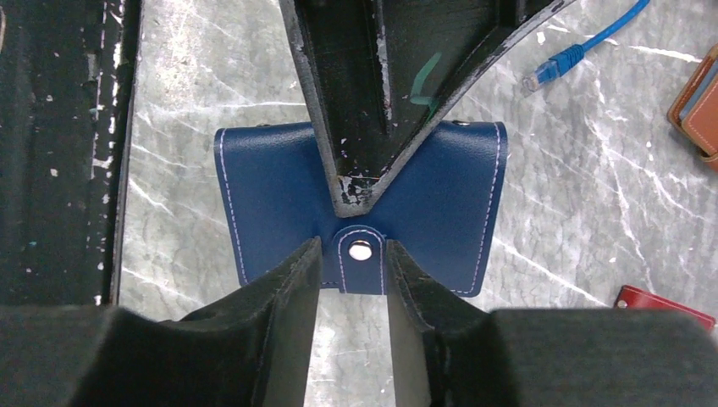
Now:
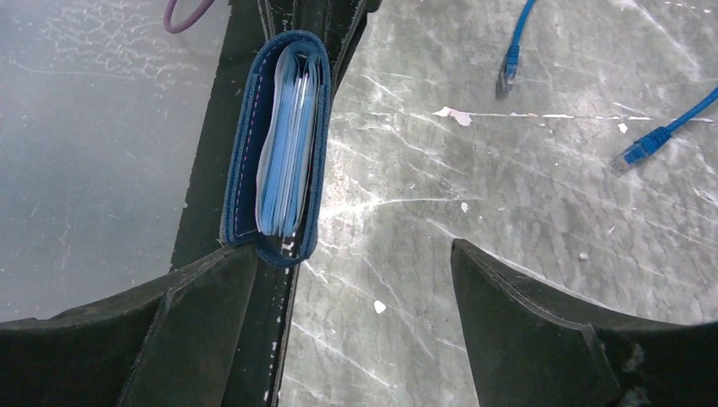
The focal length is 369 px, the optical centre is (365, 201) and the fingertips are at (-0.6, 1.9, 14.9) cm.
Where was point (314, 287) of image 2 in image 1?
[153, 220]
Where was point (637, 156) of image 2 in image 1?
[549, 76]
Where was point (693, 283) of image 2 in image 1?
[562, 211]
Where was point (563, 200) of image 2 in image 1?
[469, 119]
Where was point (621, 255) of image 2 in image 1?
[512, 184]
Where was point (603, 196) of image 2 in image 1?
[508, 118]
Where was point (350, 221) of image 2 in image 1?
[203, 129]
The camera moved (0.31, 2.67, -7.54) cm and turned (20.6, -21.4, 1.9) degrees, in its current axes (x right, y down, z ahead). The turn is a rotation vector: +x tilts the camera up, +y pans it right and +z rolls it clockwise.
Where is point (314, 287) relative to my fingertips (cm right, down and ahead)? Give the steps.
Same point in image 1: (153, 220)
Lens distortion: small
Corrected for the turn = (153, 220) rotated by (-20.6, 21.4, -1.9) degrees = (304, 356)
Parallax in y = 356 - 287 = 69 px
Pixels from centre = 356 - 201 = 155 px
Depth = (focal length * move down - pixels from centre * move ahead) / parallax = (369 * 2.67 - 155 * (-7.54)) / 69 = (985.23 - (-1168.7)) / 69 = 2153.93 / 69 = 31.2 cm
Right of the camera = (x - centre x) * depth / focal length = (314 - 365) * 31.2 / 369 = -4.3 cm
Down from the camera = (y - centre y) * depth / focal length = (287 - 201) * 31.2 / 369 = 7.3 cm
From the fingertips = (right, down, depth) - fingertips = (-4.3, 7.3, 31.2) - (-0.6, 1.9, 14.9) = (-3.7, 5.4, 16.3) cm
Would closing now pinch that exact spot? no
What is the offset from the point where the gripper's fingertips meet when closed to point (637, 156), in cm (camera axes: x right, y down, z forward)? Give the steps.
Same point in image 1: (549, 76)
Lens distortion: small
Corrected for the turn = (549, 76) rotated by (-20.6, 21.4, -1.9) degrees = (746, 188)
Parallax in x = 746 - 637 = 109 px
Pixels from centre = 746 - 365 = 381 px
Depth = (focal length * move right - pixels from centre * move ahead) / parallax = (369 * 0.31 - 381 * (-7.54)) / 109 = (114.39 - (-2872.74)) / 109 = 2987.13 / 109 = 27.4 cm
Right of the camera ≈ 20.5 cm
Down from the camera ≈ -3.4 cm
From the fingertips = (right, down, depth) - fingertips = (20.5, -3.4, 27.4) - (-0.6, 1.9, 14.9) = (21.1, -5.3, 12.5) cm
Would closing now pinch that exact spot? no
